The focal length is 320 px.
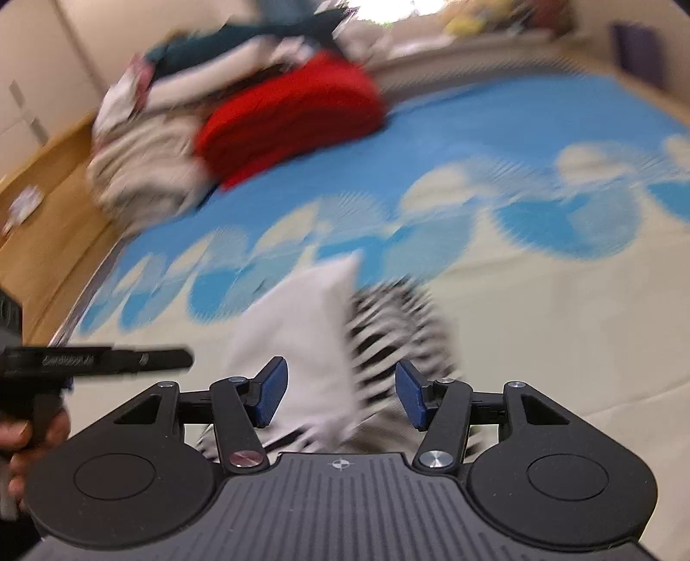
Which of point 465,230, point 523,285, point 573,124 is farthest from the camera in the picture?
point 573,124

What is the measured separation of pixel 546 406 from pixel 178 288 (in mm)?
722

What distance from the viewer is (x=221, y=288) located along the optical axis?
1.912 feet

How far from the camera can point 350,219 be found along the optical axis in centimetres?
57.5

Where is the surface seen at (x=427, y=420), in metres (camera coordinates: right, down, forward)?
(0.025, 0.039, 0.087)

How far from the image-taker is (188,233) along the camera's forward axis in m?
0.857

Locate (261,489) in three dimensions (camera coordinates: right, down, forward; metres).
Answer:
(-0.014, 0.035, 0.048)

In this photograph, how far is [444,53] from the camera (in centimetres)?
96.0

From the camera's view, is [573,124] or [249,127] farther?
[249,127]

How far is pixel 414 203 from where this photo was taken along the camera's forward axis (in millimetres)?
533

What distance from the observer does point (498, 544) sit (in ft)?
0.110

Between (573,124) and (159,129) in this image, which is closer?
(573,124)

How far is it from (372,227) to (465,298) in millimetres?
230

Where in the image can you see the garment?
(301, 327)

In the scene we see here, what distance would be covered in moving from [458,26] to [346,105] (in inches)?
28.16

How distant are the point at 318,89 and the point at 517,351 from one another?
2.494ft

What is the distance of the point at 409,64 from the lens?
1022 mm

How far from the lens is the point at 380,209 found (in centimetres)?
56.1
